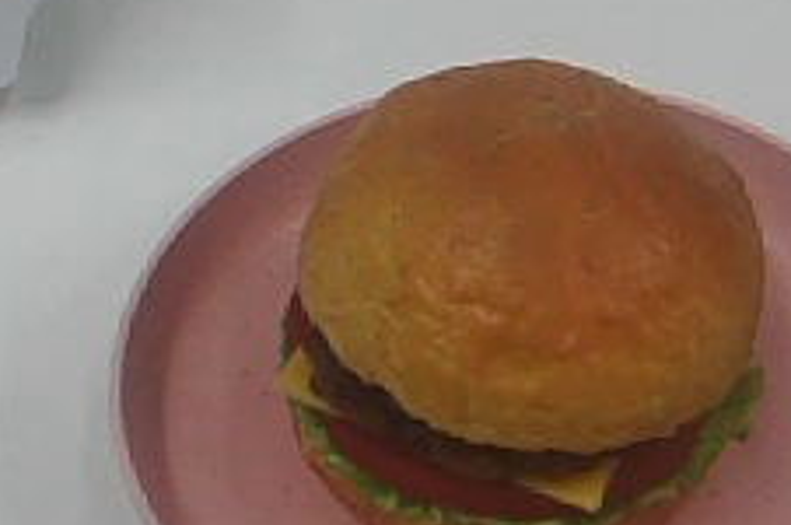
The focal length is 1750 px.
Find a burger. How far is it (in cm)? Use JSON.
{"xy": [523, 316], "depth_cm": 34.2}
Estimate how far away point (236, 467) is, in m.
0.422
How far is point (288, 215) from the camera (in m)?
0.468
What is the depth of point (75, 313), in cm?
47.9
